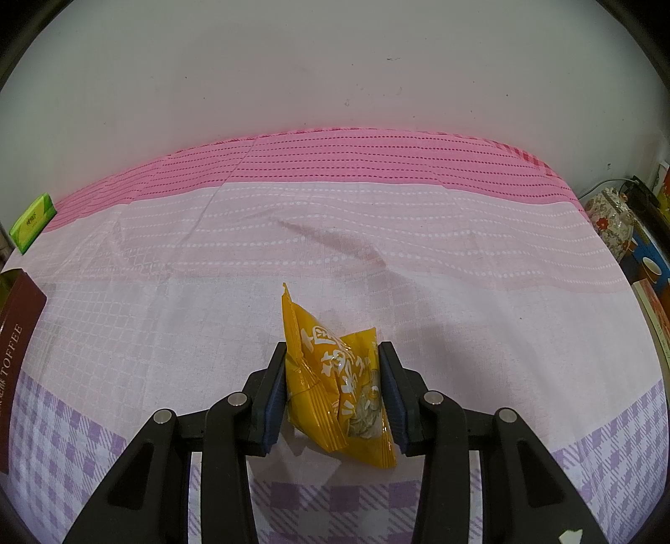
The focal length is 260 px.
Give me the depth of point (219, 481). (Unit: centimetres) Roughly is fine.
4 cm.
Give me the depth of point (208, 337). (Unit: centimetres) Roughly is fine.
12 cm.
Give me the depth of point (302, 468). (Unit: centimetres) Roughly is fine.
9 cm.
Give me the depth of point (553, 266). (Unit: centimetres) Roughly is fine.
15 cm.
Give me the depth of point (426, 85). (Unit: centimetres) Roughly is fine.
26 cm.
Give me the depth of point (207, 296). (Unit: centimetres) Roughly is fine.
14 cm.
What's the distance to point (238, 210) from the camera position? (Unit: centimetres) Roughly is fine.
20 cm.
